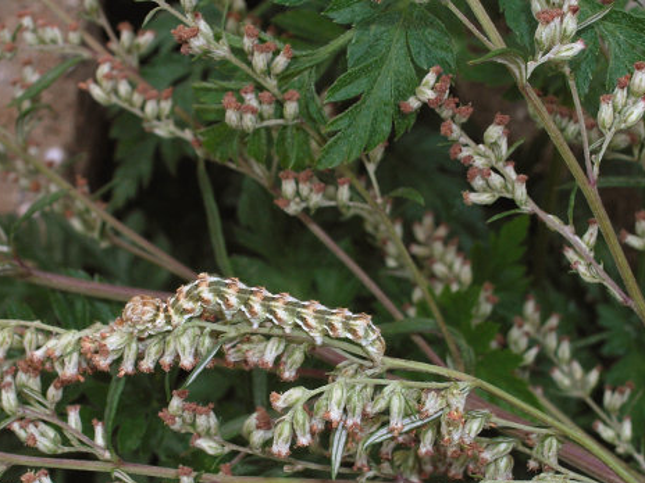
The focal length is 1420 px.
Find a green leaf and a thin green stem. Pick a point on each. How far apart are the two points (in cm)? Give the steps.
Green leaf: pixel (371, 86), depth ≈ 18.1 cm
Thin green stem: pixel (153, 469), depth ≈ 17.9 cm
Difference across the image ≈ 5.6 cm
Depth difference = 18.1 - 17.9 = 0.2 cm
Straight-line distance = sqrt(difference across the image^2 + depth difference^2) = sqrt(5.6^2 + 0.2^2) = 5.6 cm
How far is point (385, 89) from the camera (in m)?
0.180
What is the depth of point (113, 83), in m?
0.215
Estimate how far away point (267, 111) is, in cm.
19.1
